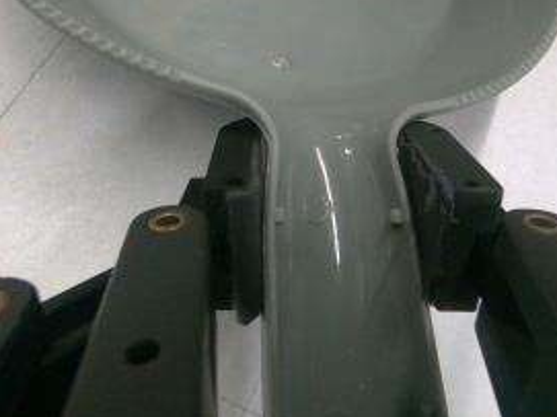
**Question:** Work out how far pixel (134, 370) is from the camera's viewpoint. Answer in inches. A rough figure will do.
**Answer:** 2 inches.

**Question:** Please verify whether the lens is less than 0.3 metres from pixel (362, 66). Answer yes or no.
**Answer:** yes

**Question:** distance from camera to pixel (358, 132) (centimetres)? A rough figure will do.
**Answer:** Pixel (358, 132) sits about 10 centimetres away.

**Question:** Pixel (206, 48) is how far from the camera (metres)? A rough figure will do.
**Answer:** It's about 0.12 metres away.

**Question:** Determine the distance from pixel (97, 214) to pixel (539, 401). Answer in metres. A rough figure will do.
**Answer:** Estimated: 0.10 metres.

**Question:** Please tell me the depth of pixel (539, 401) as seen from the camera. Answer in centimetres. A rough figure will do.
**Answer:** Maybe 6 centimetres.

